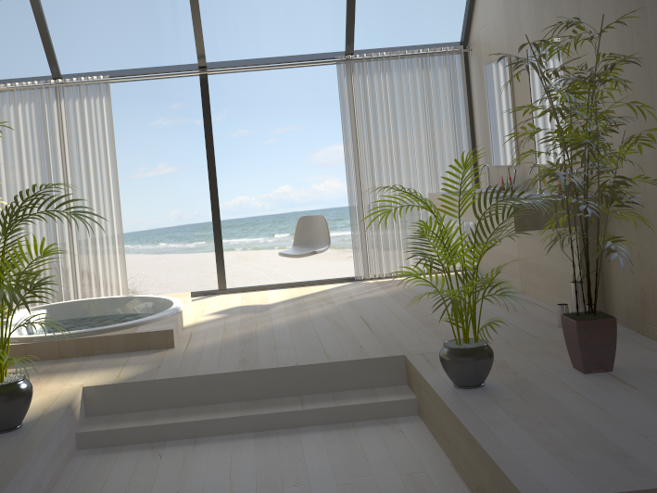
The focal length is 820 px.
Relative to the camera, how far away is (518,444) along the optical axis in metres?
3.26

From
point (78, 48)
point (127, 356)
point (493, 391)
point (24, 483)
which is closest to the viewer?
point (24, 483)

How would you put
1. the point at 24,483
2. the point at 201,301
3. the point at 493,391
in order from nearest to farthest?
the point at 24,483, the point at 493,391, the point at 201,301

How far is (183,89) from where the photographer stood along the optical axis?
17380 millimetres

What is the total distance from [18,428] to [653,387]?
2.95 meters

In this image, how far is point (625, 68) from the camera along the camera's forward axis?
15.2 feet

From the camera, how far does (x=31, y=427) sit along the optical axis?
155 inches

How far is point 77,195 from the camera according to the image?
7.34 m

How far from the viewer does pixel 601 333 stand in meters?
4.09

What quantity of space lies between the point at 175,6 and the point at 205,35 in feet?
2.94

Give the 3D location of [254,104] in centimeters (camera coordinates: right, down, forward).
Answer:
(-161, -310, 1764)

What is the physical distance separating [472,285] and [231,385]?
5.35 ft

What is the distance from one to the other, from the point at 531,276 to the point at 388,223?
179 cm

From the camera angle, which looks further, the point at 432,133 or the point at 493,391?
the point at 432,133

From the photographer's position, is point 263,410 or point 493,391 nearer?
point 493,391

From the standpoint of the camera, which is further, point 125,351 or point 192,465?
point 125,351

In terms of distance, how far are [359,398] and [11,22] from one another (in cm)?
1410

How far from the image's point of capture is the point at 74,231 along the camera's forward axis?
7.39 meters

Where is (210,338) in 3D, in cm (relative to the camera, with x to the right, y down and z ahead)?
(-81, 63, 568)

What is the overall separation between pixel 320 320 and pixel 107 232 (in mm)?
2450

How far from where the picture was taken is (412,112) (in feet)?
25.0

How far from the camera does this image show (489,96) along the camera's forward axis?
7074 mm

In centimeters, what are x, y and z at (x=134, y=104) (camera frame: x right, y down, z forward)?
(-413, -303, 1714)
